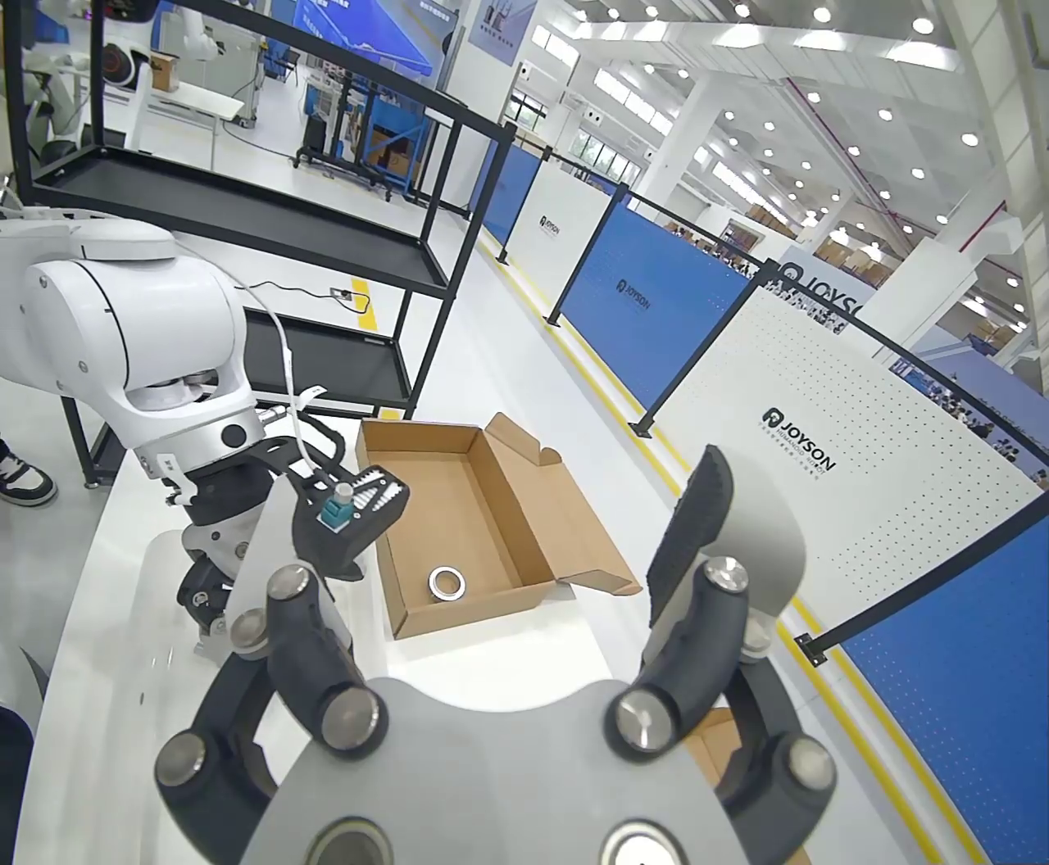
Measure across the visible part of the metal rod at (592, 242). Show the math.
Real size ≈ 100.1 cm
Endpoints: (550, 323), (624, 183)
Size in pixels = √((624 − 550)² + (323 − 183)²) = 158 px
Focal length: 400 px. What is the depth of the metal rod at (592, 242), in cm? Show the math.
Depth = focal length × real size ÷ size in pixels = 400 × 100.1 ÷ 158 = 253.4 cm
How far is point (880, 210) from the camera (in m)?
3.075
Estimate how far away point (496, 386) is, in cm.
189.1
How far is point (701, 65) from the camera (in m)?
3.346
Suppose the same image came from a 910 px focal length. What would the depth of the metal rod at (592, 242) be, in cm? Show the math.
Depth = focal length × real size ÷ size in pixels = 910 × 100.1 ÷ 158 = 576.5 cm
